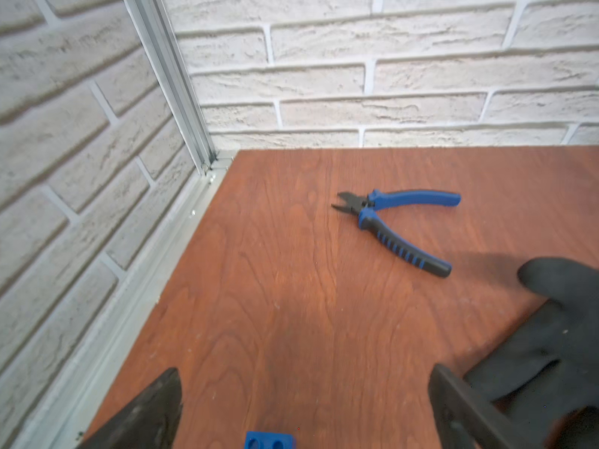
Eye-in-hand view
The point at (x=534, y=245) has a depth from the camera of 25.7 cm.
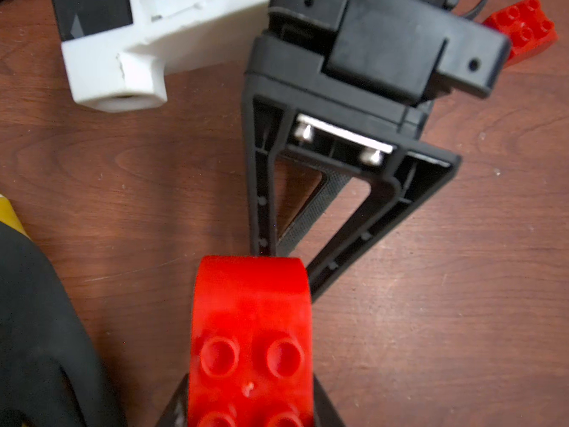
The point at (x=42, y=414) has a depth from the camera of 12.7 cm.
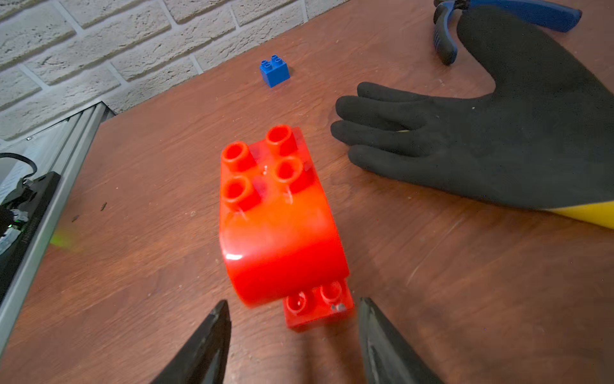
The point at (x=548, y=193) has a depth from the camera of 11.9 cm.
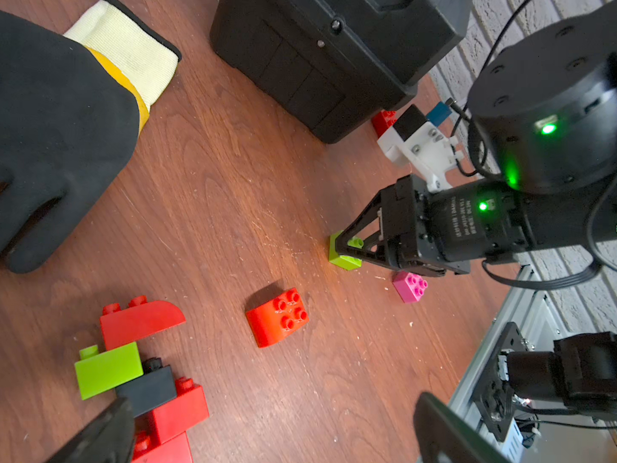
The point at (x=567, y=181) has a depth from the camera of 18.0 cm.
